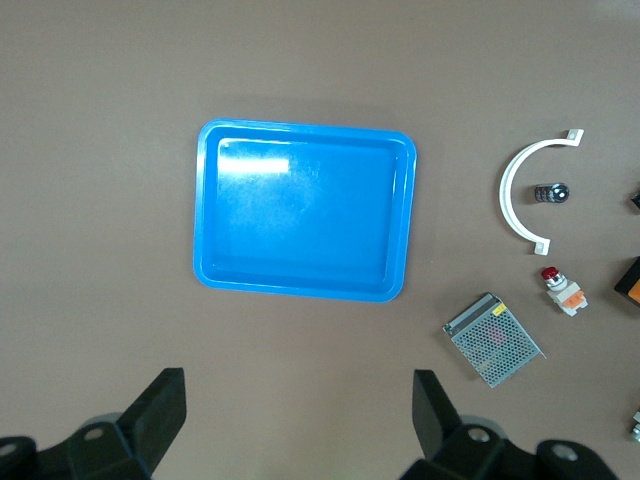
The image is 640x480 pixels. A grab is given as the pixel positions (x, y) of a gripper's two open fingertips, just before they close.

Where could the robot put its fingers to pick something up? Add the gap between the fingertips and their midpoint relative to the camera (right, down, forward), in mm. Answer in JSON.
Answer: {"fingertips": [[485, 180], [519, 186]], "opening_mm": 54, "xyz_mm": [284, -96, 611]}

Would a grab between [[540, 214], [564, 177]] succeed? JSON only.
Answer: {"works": true}

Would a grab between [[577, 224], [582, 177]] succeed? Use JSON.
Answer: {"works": false, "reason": "misses"}

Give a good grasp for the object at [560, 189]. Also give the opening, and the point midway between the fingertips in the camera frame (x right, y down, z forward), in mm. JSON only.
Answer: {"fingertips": [[547, 208], [549, 177]], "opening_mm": 47, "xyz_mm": [351, -79, 599]}

